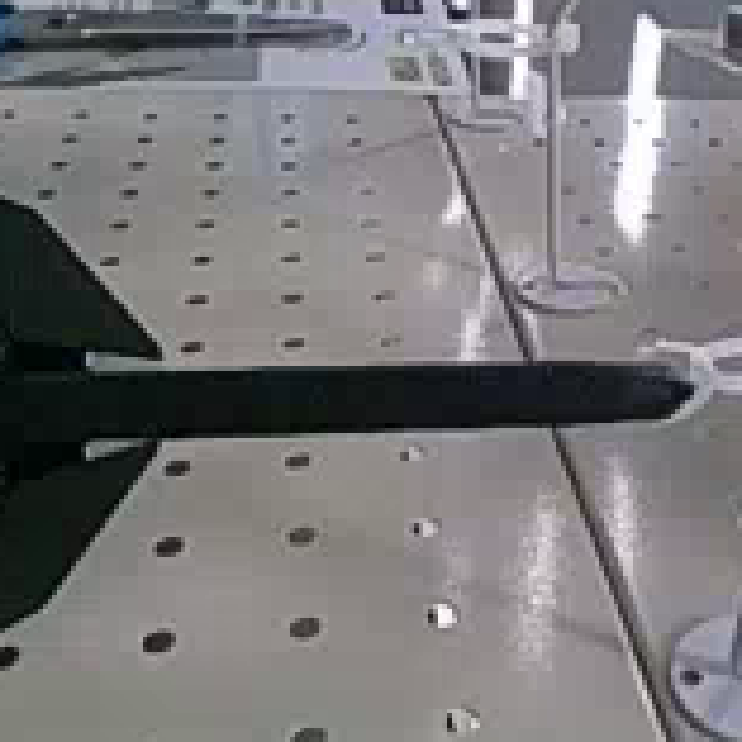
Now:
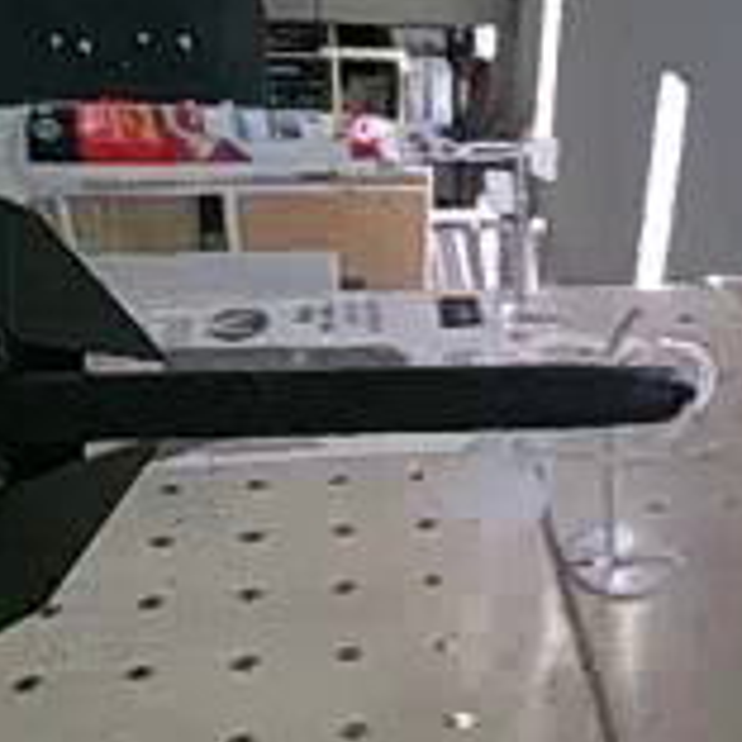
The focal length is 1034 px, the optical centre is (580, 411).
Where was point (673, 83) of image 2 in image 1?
[649, 22]
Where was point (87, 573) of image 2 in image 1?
hidden
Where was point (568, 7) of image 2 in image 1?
out of view
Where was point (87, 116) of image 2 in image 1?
out of view
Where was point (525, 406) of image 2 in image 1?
on the gripper
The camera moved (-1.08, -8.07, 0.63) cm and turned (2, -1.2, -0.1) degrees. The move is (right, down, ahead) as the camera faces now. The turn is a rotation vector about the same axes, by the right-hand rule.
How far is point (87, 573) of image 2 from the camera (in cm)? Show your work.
Same point in image 1: hidden, so can't triangulate
Estimated depth ≈ 32.1 cm
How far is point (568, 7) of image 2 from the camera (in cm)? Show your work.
Same point in image 1: out of view, so can't triangulate
Estimated depth ≈ 487.2 cm
